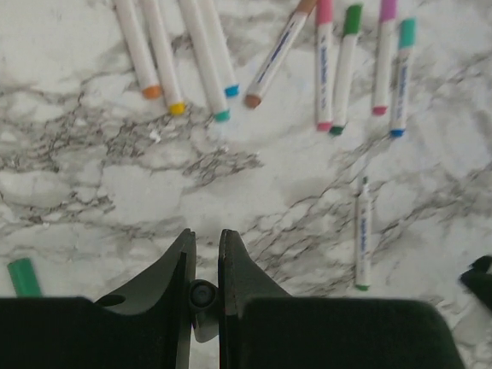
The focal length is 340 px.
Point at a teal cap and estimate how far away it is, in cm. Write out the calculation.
Location: (407, 31)
Edge pixels: (407, 19), (407, 47)
Apparent span = 47 − 19 = 28 px
True span ≈ 2.9 cm
Depth = focal length × true span / apparent span = 340 × 2.9 / 28 = 35.2 cm
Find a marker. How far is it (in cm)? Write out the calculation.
Location: (345, 71)
Edge pixels: (336, 135), (355, 4)
Apparent span = √((355 − 336)² + (135 − 4)²) = 132 px
True span ≈ 12.3 cm
Depth = focal length × true span / apparent span = 340 × 12.3 / 132 = 31.7 cm
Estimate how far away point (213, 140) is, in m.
0.257
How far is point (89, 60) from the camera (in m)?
0.214
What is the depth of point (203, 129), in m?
0.253
